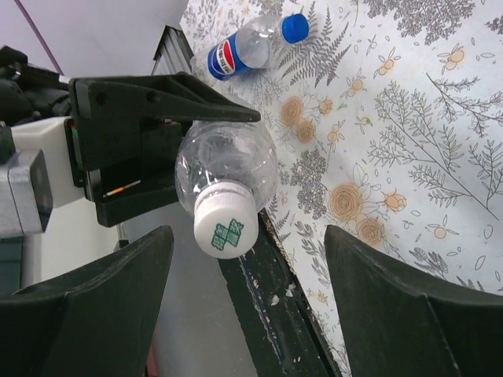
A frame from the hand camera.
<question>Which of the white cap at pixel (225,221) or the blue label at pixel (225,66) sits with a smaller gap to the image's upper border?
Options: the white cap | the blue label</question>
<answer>the blue label</answer>
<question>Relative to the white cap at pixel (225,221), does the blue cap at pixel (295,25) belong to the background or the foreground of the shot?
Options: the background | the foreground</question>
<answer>the background</answer>
